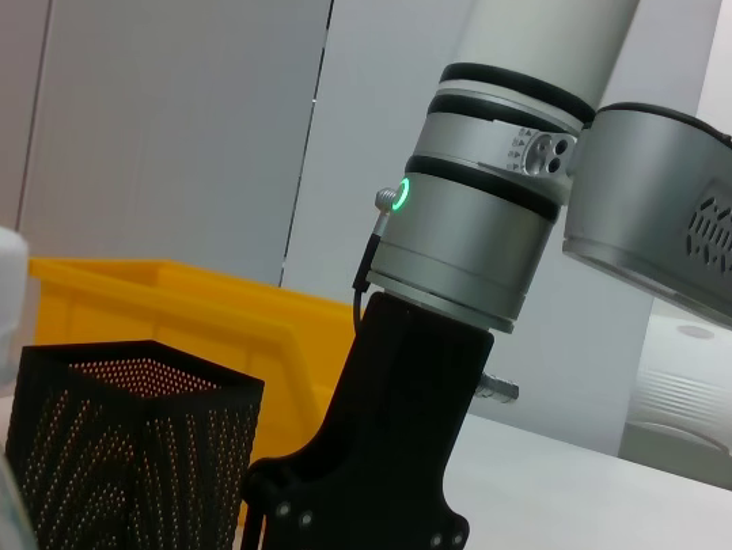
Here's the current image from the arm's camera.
Can you tell if the surface at (467, 69) is closer to the camera than the surface at (676, 456)? Reply YES or NO. Answer: YES
What's the 3D distance the surface at (251, 185) to the surface at (467, 69)? Use a full sentence. Answer: The distance of the surface at (251, 185) from the surface at (467, 69) is about 0.600m.
Which is further off, the surface at (151, 185) or the surface at (488, 518)? Use a full sentence. Answer: Seen from the camera, of the surface at (151, 185) and the surface at (488, 518) the further one is the surface at (151, 185).
Tell me the distance from the camera to the surface at (429, 287). Use a full sentence. Answer: The estimated depth of the surface at (429, 287) from the camera is 0.275m.
Need depth of the surface at (33, 452) from the camera. Use a full sentence. Answer: The image puts the surface at (33, 452) at a depth of 0.319m.
Give me the depth of the surface at (251, 185). Use a full sentence. Answer: Looking through the camera, the surface at (251, 185) is about 0.856m away.
how far apart the surface at (676, 456) and the surface at (429, 287)
Use a full sentence. Answer: The surface at (676, 456) and the surface at (429, 287) sit about 2.368m from each other.
How far from the surface at (33, 452) is the surface at (488, 518)? Use a full sentence. Answer: Measured point to point, the surface at (488, 518) and the surface at (33, 452) are 0.339m apart.
